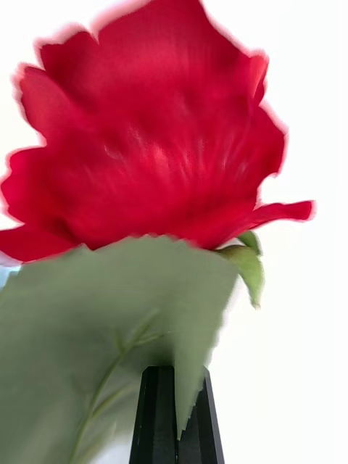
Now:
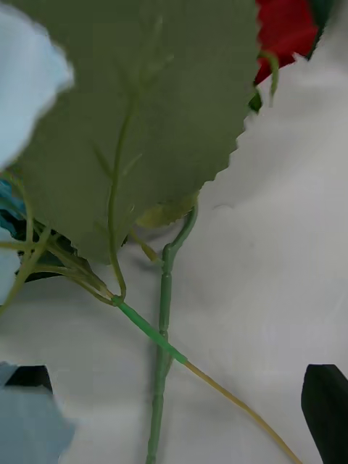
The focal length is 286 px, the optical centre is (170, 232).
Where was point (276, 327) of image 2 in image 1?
out of view
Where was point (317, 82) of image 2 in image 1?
out of view
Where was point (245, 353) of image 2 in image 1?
out of view
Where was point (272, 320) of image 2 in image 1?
out of view
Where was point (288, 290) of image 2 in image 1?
out of view
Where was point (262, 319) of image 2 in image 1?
out of view
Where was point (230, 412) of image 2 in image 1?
out of view
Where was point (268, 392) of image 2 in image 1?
out of view
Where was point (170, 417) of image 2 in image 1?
out of view
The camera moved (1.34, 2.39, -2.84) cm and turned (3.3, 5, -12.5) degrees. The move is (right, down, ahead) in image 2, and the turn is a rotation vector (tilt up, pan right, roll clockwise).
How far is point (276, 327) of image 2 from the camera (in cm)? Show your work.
Match in image 1: out of view, so can't triangulate
Depth by eye ≈ 14.7 cm
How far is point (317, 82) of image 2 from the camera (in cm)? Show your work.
Match in image 1: out of view, so can't triangulate
Depth by eye ≈ 14.0 cm
